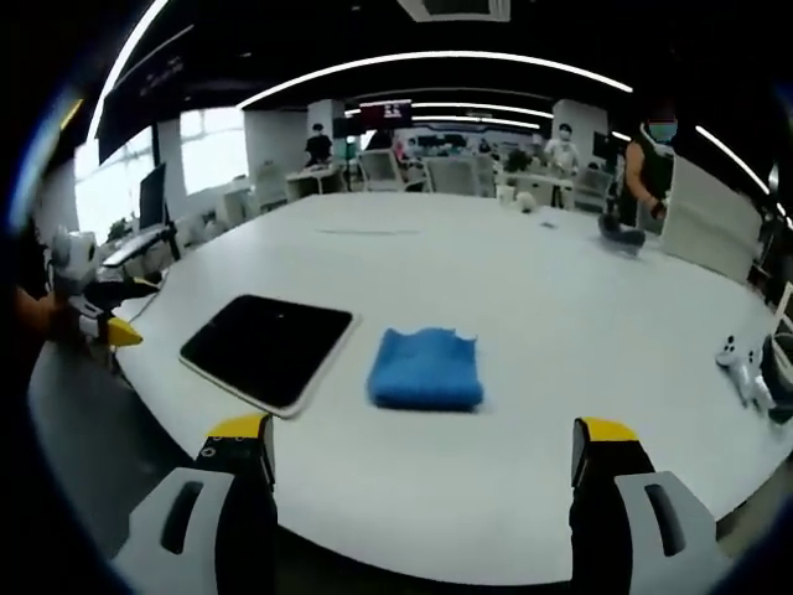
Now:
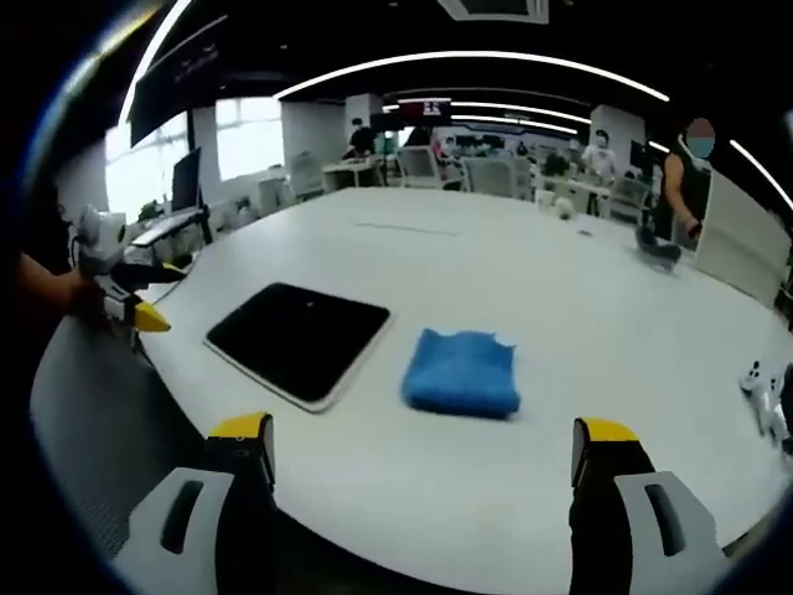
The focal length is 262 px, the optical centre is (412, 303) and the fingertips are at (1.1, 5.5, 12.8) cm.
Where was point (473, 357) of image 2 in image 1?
[436, 353]
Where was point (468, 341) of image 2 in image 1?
[430, 338]
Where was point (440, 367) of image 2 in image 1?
[404, 365]
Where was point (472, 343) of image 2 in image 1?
[434, 340]
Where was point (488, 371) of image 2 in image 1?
[451, 365]
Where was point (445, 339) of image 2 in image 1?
[407, 337]
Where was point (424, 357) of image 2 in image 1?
[388, 357]
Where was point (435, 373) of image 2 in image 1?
[399, 372]
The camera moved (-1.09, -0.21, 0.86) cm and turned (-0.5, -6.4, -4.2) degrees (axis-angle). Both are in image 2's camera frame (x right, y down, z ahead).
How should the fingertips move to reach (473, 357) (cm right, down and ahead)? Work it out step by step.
Match in image 1: (436, 353)
Lens distortion: too large to triangulate
Depth ≈ 23.9 cm
Right of the camera ≈ 5.8 cm
Down from the camera ≈ 5.1 cm
Offset = (right, down, depth) - fingertips = (5.8, 5.1, 23.9) - (1.1, 5.5, 12.8) = (4.7, -0.4, 11.1) cm
Between the fingers? no
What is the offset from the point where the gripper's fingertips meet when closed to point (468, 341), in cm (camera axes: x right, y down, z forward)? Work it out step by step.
Match in image 1: (430, 338)
Lens distortion: too large to triangulate
Depth ≈ 25.6 cm
Right of the camera ≈ 5.7 cm
Down from the camera ≈ 3.8 cm
Offset = (right, down, depth) - fingertips = (5.7, 3.8, 25.6) - (1.1, 5.5, 12.8) = (4.6, -1.7, 12.8) cm
Between the fingers? no
